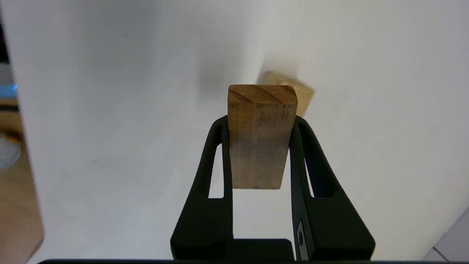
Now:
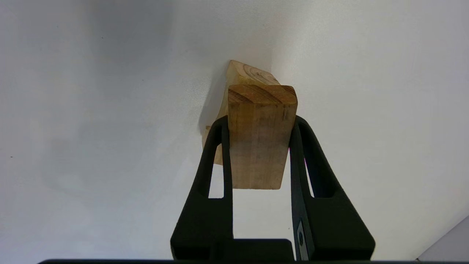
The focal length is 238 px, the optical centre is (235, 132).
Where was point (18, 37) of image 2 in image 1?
[92, 61]
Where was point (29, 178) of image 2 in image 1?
[86, 186]
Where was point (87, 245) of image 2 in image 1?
[130, 251]
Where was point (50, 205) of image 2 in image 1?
[101, 212]
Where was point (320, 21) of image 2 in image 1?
[338, 31]
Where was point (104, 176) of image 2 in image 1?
[151, 181]
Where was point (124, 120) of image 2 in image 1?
[171, 127]
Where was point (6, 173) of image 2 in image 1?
[68, 182]
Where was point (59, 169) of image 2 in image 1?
[113, 176]
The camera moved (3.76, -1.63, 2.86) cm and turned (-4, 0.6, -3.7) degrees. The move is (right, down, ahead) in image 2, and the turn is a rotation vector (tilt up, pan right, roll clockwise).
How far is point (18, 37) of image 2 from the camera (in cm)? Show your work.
Same point in image 1: (92, 61)
Lens distortion: small
With the camera's turn undone = (92, 61) rotated by (4, -0.6, 3.7) degrees = (91, 32)
Parallax in x = 91 - 18 = 73 px
Pixels from centre = 91 - 235 = -144 px
Depth = (focal length * move right - pixels from centre * move ahead) / parallax = (238 * 3.76 - (-144) * 2.86) / 73 = (894.88 - (-411.84)) / 73 = 1306.72 / 73 = 17.9 cm
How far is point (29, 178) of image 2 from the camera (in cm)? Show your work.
Same point in image 1: (86, 186)
Lens distortion: small
With the camera's turn undone = (86, 186) rotated by (4, -0.6, 3.7) degrees = (82, 159)
Parallax in x = 82 - 29 = 53 px
Pixels from centre = 82 - 235 = -153 px
Depth = (focal length * move right - pixels from centre * move ahead) / parallax = (238 * 3.76 - (-153) * 2.86) / 53 = (894.88 - (-437.58)) / 53 = 1332.46 / 53 = 25.1 cm
